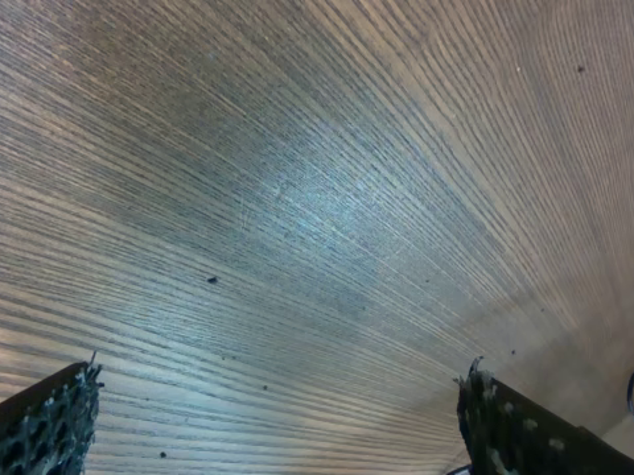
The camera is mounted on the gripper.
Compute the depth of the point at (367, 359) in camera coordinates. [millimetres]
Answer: Around 250 millimetres
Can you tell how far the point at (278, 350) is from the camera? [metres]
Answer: Around 0.203 metres
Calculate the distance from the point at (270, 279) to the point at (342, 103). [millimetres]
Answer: Around 74 millimetres
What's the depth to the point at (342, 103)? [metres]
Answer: Around 0.146 metres
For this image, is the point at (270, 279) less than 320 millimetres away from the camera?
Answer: Yes
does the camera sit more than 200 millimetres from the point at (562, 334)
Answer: Yes
